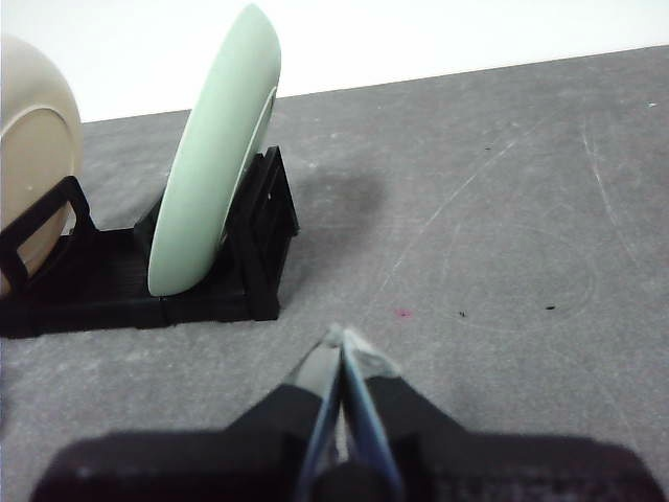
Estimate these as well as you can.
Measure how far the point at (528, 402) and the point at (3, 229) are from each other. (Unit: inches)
roughly 13.5 inches
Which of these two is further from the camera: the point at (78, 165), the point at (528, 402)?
the point at (78, 165)
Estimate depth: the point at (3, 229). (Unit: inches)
roughly 12.5 inches
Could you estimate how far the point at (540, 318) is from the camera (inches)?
roughly 11.1 inches
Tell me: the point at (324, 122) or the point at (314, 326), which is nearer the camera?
the point at (314, 326)
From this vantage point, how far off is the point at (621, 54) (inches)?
roughly 25.9 inches
